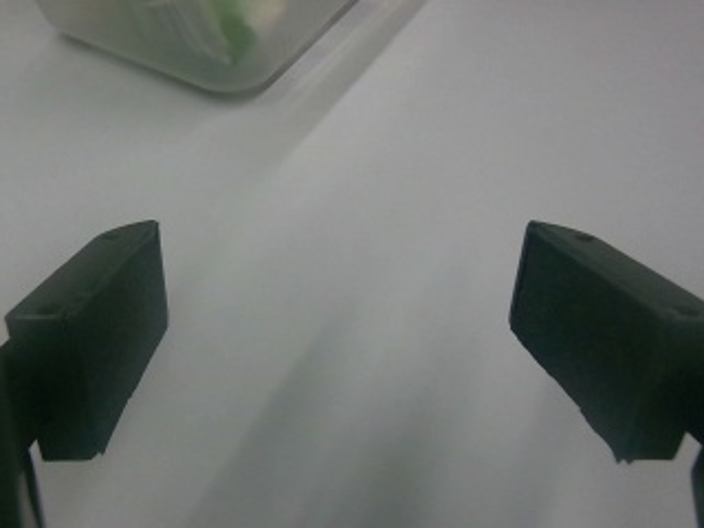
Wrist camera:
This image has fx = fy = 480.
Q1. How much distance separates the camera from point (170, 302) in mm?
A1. about 147 millimeters

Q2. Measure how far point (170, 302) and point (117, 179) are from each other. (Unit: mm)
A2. about 63 millimeters

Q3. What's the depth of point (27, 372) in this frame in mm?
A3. about 68 millimeters

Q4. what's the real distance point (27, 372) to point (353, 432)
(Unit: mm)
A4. about 82 millimeters

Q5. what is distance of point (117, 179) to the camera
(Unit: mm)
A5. about 176 millimeters

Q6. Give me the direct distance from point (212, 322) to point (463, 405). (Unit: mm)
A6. about 76 millimeters

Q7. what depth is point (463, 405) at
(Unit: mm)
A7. about 133 millimeters

